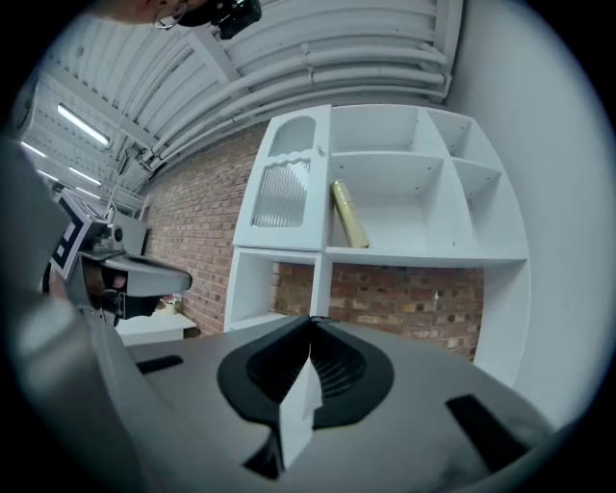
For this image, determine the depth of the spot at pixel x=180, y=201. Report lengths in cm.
About 123.1 centimeters
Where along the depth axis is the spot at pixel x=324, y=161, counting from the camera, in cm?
About 41.8 centimeters
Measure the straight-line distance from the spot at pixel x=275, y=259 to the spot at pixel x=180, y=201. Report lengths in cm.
About 151.8 centimeters
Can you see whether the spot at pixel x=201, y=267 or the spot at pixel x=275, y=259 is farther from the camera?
The spot at pixel x=201, y=267
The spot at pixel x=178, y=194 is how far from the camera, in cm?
About 129.4 centimeters
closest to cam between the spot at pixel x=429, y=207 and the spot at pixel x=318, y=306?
The spot at pixel x=318, y=306
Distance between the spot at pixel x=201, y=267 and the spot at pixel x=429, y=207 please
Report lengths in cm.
About 137.0 centimeters
